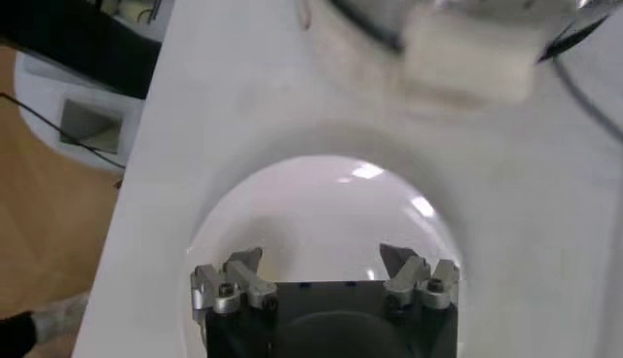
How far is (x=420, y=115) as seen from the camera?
1.296 ft

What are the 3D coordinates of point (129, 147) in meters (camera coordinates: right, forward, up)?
(-0.518, 0.897, 0.106)

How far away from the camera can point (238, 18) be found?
1.308 feet

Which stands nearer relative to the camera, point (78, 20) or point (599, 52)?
point (599, 52)

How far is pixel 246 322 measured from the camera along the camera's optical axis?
14.1 centimetres

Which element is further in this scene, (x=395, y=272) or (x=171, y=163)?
(x=171, y=163)

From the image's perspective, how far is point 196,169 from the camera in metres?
0.381

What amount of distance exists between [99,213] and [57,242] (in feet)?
0.577

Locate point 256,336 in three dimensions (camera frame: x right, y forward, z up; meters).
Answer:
(-0.024, 0.131, -0.062)

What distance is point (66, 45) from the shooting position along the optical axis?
2.346 ft

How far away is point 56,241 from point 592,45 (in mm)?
1498

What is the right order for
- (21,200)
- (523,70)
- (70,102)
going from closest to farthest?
1. (523,70)
2. (70,102)
3. (21,200)

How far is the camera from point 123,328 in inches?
14.30

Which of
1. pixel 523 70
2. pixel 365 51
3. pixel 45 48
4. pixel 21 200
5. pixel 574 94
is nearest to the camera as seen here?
pixel 523 70

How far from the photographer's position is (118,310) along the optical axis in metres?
0.365

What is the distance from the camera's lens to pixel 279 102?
1.283ft

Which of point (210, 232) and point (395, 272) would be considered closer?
point (395, 272)

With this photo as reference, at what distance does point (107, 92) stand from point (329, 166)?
826mm

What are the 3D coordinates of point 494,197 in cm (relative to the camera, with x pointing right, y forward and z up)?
(22.1, 38.8, -1.6)

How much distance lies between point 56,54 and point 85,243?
0.687 m

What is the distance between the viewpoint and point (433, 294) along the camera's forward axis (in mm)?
152

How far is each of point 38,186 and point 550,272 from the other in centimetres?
147.4

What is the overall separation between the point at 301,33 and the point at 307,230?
24.3 centimetres
